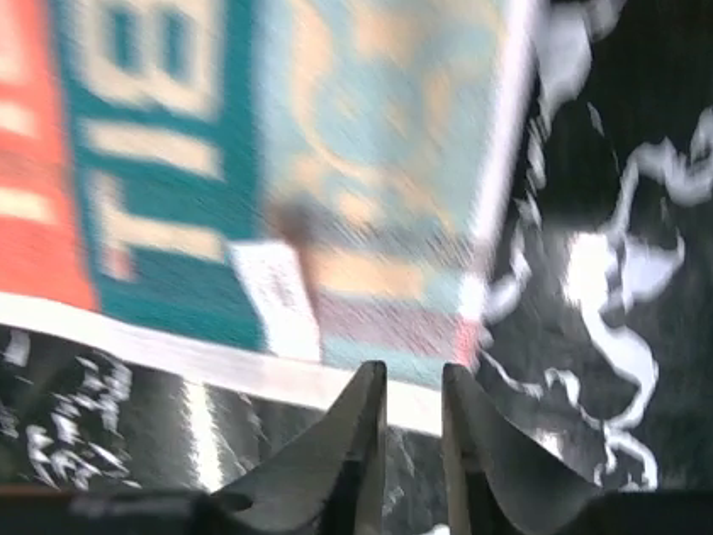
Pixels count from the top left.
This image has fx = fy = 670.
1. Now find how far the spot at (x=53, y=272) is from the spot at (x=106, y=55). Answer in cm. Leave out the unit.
8.5
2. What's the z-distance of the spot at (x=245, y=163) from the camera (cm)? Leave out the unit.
19.9
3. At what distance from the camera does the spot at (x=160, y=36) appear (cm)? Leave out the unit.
19.0
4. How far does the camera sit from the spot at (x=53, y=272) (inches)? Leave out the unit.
9.6
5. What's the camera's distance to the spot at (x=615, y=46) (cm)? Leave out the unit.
15.2
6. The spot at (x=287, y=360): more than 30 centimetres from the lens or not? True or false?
False
